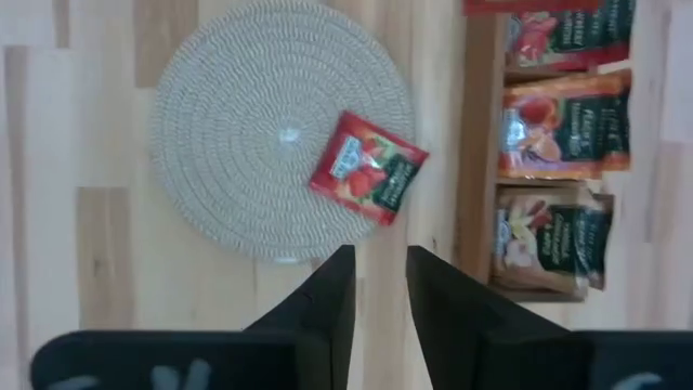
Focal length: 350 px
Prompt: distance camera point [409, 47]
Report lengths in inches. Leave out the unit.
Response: 11.0

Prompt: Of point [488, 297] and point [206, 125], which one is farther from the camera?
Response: point [206, 125]

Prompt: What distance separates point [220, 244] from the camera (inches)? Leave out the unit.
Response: 10.7

